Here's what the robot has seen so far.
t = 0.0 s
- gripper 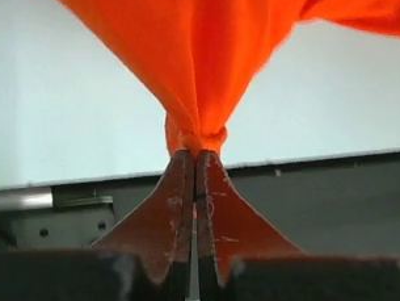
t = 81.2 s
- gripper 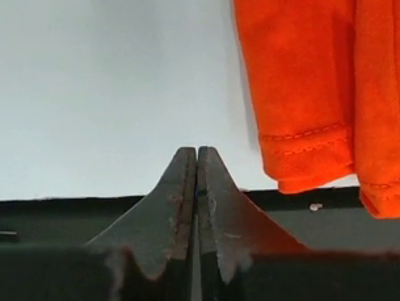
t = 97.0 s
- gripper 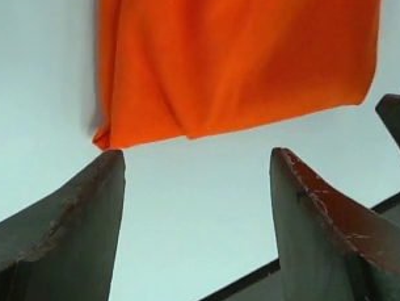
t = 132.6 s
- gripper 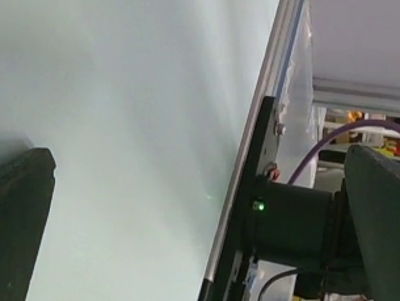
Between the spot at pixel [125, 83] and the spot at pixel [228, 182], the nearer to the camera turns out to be the spot at pixel [125, 83].
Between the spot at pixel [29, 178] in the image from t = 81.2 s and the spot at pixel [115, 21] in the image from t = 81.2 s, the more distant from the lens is the spot at pixel [29, 178] in the image from t = 81.2 s.
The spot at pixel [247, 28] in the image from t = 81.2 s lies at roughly 0.164 m from the camera.
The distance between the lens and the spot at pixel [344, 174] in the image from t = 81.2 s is 0.187 m.
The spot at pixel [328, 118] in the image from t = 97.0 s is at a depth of 0.331 m.
